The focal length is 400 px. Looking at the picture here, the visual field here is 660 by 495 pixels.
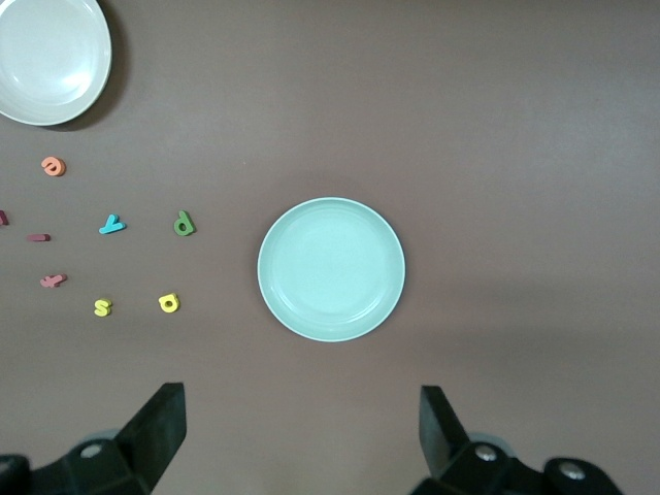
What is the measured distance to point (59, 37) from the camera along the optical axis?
0.522 meters

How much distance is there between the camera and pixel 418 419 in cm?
59.1

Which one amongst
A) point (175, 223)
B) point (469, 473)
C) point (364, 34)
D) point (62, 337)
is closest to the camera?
point (469, 473)

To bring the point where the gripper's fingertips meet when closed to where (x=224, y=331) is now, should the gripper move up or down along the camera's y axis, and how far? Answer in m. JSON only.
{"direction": "down", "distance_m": 0.061}

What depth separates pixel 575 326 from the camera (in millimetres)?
561

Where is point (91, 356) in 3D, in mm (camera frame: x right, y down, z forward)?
(-364, 162, 597)

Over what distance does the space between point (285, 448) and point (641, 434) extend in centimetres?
52.8

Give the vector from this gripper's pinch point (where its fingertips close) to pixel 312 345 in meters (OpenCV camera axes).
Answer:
(-0.018, 0.081, 0.417)

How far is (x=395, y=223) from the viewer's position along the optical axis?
54.9 cm

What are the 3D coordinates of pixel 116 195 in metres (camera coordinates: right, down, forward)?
(-0.304, -0.076, 0.557)

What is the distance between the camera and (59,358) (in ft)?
1.966

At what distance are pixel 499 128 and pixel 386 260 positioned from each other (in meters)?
0.230

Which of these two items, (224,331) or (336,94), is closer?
(336,94)

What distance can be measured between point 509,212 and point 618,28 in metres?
0.264

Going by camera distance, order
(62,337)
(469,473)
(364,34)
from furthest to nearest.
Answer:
1. (62,337)
2. (364,34)
3. (469,473)

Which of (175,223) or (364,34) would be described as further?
(175,223)

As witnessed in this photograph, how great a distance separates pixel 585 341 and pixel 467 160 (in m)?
0.310

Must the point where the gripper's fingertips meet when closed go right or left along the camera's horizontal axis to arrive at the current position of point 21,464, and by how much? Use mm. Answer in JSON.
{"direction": "left", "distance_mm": 74}

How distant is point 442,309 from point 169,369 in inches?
16.25

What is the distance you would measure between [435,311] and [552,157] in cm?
26.0

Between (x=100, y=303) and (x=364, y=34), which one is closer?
(x=364, y=34)

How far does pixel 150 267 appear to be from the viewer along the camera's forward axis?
1.877ft

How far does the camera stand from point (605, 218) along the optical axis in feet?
1.763

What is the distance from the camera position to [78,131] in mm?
545

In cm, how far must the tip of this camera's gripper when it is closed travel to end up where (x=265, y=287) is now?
39.4

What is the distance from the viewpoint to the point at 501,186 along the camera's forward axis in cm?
53.6

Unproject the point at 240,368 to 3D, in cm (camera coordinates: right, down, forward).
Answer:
(-13.6, 17.7, 59.1)
